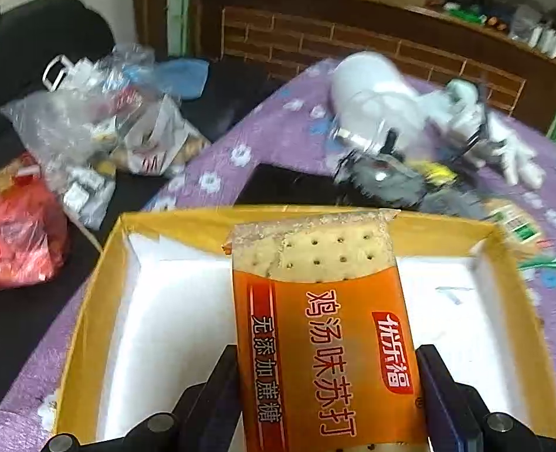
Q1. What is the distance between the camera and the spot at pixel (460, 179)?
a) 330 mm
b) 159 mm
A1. a

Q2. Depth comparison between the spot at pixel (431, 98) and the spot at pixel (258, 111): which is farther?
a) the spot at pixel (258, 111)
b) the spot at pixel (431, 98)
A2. b

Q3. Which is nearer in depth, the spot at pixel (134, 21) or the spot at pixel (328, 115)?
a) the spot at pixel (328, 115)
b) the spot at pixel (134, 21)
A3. a

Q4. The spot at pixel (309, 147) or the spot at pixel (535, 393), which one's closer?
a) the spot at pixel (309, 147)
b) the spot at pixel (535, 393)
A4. b

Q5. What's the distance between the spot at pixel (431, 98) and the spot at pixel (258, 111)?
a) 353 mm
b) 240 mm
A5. b

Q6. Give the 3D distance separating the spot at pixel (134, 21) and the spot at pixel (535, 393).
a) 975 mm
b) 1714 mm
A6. b

